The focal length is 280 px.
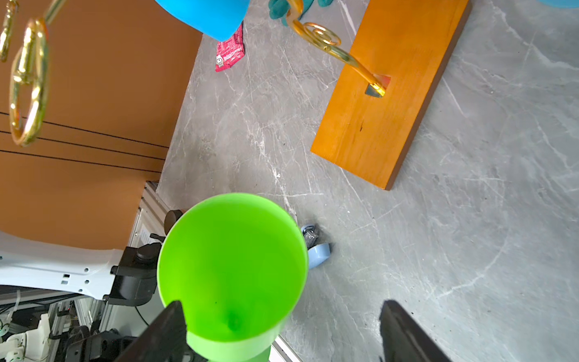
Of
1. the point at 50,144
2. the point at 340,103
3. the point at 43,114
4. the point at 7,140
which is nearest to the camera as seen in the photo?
the point at 43,114

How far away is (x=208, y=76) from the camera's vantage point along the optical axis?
63.1 centimetres

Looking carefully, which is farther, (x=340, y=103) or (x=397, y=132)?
(x=340, y=103)

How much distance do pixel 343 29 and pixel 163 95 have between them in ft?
1.723

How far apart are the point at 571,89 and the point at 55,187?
89.3cm

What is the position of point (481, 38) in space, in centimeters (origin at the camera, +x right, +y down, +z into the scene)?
(20.5, -14.4, 28.8)

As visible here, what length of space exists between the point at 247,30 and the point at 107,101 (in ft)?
1.234

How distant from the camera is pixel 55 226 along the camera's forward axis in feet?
2.185

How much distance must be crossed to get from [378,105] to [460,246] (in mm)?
168

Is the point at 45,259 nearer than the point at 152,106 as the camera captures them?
Yes

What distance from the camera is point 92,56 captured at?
581 mm

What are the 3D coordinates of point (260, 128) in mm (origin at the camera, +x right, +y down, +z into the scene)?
(-55, -92, 496)

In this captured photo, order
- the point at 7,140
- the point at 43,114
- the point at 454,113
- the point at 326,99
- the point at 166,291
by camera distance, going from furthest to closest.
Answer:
the point at 7,140 > the point at 326,99 > the point at 454,113 > the point at 166,291 > the point at 43,114

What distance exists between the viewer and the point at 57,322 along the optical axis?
1.098 meters

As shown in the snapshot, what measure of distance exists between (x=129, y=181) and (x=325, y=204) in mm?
602

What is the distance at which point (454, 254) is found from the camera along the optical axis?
11.46 inches

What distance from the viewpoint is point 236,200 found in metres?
0.185

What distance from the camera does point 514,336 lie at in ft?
0.850

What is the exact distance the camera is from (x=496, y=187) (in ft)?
0.894

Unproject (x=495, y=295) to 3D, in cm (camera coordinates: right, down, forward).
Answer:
(19.0, 9.7, 26.9)

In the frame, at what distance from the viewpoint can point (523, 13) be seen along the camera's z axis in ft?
0.878

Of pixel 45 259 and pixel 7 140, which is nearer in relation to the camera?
pixel 45 259

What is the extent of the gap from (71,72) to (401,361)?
751 millimetres
